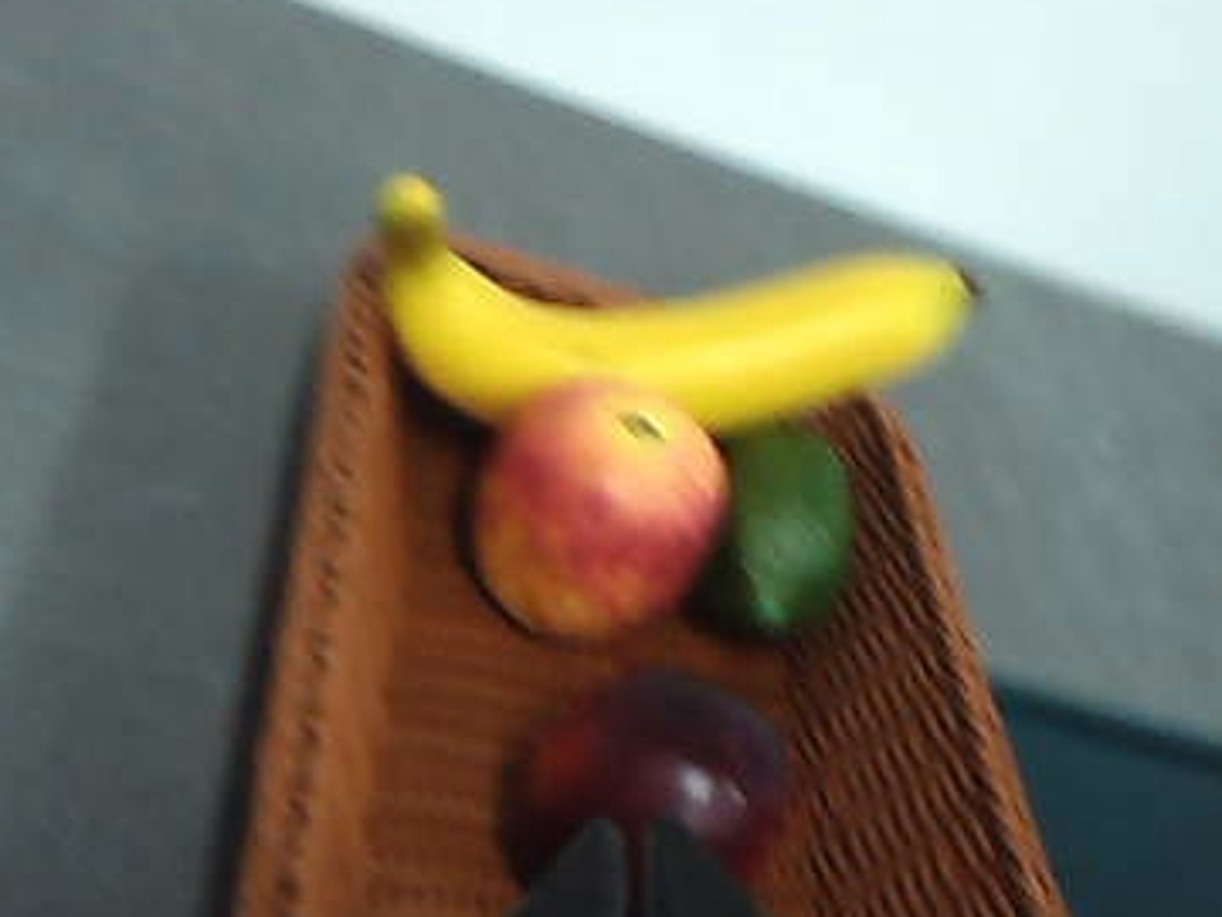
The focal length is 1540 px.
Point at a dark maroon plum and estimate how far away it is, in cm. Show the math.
Position in the image: (660, 745)
Edges: (517, 774), (789, 774)
Span in pixels = 789 - 517 = 272 px
Real span ≈ 6.6 cm
Depth = focal length * real span / span in pixels = 1540 * 6.6 / 272 = 37.4 cm
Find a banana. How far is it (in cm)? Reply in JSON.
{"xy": [772, 348], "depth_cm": 47.5}
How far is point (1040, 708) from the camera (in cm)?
53.7
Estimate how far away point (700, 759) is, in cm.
35.2
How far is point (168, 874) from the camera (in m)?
0.352
